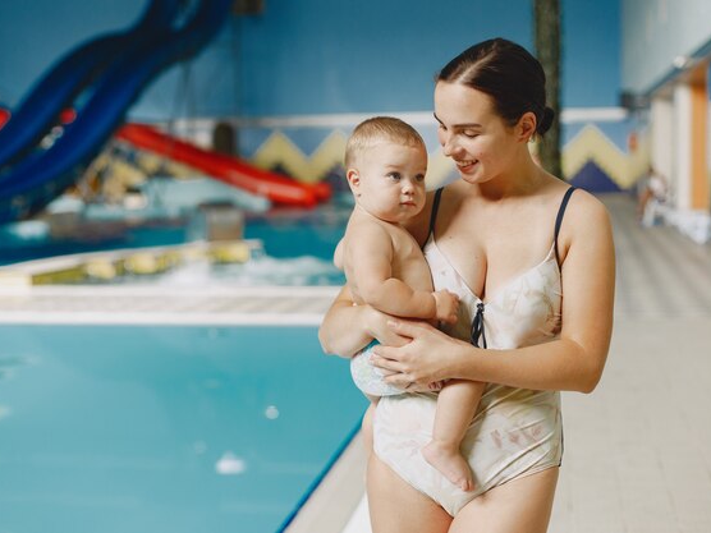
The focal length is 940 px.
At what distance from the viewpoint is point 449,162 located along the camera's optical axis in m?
21.2

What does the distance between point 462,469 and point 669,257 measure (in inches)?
357

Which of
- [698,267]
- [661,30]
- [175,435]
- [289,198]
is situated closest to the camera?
[175,435]

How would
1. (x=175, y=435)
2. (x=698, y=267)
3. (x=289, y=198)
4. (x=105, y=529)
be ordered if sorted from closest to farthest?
(x=105, y=529)
(x=175, y=435)
(x=698, y=267)
(x=289, y=198)

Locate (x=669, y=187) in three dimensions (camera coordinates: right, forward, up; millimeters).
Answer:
(5275, 15783, 1332)

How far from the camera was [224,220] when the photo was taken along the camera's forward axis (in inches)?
457

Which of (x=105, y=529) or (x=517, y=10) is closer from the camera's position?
(x=105, y=529)

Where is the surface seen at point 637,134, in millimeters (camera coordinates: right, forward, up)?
(6187, 20621, 2890)

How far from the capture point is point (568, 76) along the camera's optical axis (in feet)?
67.9

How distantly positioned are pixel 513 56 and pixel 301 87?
67.9 ft

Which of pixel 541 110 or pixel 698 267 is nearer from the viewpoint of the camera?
pixel 541 110

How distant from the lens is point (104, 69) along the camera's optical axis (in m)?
15.4

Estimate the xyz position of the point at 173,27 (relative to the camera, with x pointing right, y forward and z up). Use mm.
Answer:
(-3759, 19548, 4934)

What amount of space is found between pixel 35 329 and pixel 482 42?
239 inches

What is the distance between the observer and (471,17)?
20805 mm

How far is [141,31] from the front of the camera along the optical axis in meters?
17.3

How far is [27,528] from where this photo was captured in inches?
141

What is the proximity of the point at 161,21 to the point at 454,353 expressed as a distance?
17.9 metres

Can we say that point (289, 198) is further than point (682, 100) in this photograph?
Yes

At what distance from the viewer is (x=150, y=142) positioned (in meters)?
18.5

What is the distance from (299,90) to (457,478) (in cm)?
2078

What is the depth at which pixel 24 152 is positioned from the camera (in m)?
13.1

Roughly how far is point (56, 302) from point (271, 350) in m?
2.54
